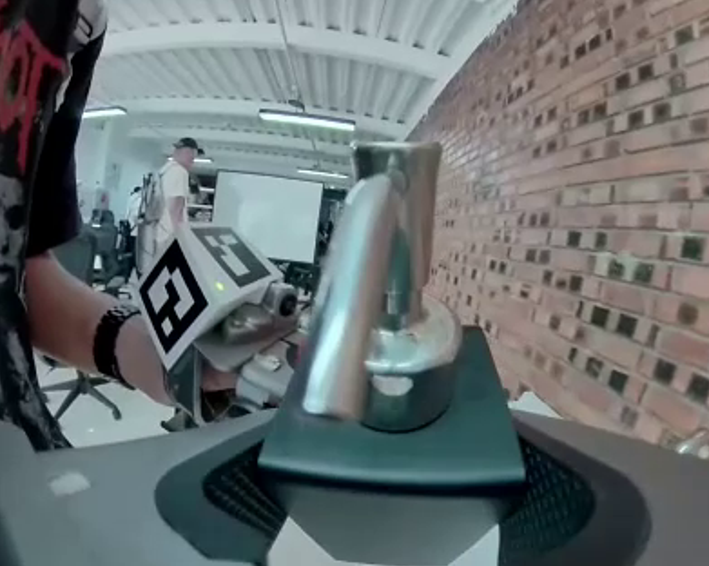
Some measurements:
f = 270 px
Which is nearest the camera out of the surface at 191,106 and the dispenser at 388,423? dispenser at 388,423
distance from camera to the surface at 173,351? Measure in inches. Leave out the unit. 6.1
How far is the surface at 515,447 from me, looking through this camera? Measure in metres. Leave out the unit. 0.067
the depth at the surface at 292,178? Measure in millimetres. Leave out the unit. 2983
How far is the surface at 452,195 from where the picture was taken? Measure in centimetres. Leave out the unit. 155.2
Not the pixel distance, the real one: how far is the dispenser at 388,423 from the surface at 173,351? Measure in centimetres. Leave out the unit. 14.3
